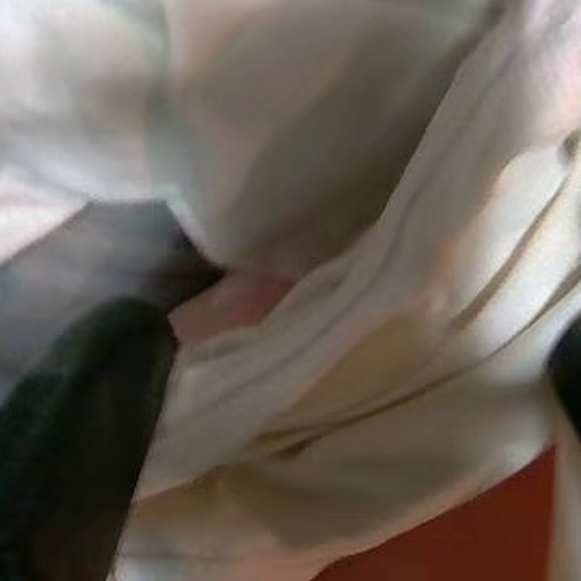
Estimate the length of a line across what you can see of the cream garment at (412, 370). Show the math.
True size ≈ 4.6 cm
Edges: (307, 278), (522, 467)
Size in pixels = √((522 - 307)² + (467 - 278)²) = 286 px
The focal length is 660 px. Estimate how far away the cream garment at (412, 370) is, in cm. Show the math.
Depth = focal length × true size / size in pixels = 660 × 4.6 / 286 = 10.6 cm
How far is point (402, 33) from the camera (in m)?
0.12
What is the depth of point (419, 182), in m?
0.09
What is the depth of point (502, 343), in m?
0.10
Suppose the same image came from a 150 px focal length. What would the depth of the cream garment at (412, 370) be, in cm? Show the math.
Depth = focal length × true size / size in pixels = 150 × 4.6 / 286 = 2.4 cm
